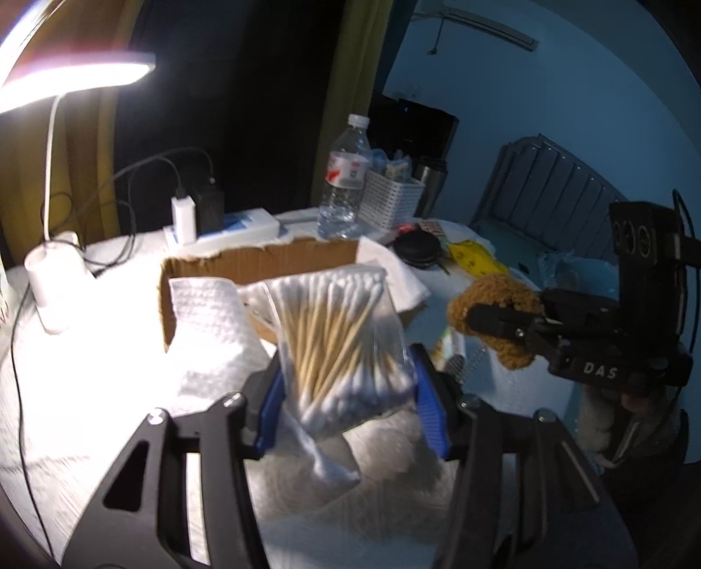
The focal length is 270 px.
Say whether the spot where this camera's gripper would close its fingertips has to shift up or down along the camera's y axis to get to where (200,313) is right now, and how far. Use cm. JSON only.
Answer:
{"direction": "up", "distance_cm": 2.1}

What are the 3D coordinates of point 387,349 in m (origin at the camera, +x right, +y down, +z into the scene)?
(0.016, 0.027, 0.106)

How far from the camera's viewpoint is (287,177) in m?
0.981

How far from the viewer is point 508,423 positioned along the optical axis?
6.5 centimetres

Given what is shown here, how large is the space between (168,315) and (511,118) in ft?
7.601

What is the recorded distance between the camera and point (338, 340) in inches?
3.97

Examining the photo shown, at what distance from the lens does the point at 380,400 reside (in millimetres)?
93

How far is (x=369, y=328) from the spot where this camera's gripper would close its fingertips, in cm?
3.0

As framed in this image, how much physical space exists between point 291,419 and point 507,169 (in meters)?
2.234

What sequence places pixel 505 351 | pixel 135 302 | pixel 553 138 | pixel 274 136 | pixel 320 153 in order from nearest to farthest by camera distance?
1. pixel 505 351
2. pixel 135 302
3. pixel 274 136
4. pixel 320 153
5. pixel 553 138

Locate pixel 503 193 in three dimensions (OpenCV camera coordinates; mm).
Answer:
(1228, -709, 1778)

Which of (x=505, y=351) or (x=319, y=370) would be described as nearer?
(x=319, y=370)

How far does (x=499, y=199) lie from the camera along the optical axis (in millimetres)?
1817

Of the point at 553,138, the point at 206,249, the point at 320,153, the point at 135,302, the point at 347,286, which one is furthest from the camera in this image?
the point at 553,138

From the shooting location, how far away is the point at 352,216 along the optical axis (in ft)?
1.528

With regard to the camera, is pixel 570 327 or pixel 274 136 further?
pixel 274 136

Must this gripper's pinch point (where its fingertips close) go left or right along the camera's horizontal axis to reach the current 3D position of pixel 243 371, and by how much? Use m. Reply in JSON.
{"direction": "left", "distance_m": 0.043}

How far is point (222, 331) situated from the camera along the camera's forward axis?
0.109 m

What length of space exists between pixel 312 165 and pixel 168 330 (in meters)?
0.981

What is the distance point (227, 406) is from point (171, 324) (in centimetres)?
18.0

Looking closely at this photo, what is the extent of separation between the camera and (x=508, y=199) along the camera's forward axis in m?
1.783

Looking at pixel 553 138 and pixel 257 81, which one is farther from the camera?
pixel 553 138

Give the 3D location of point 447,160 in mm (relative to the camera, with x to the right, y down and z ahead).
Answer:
(788, -970, 1863)

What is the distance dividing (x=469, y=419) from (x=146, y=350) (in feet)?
0.930

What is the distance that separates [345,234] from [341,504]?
0.424 metres

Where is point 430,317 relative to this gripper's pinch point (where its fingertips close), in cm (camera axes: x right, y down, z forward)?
(11.8, 1.4, 24.0)

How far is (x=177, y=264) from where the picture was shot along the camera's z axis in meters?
0.236
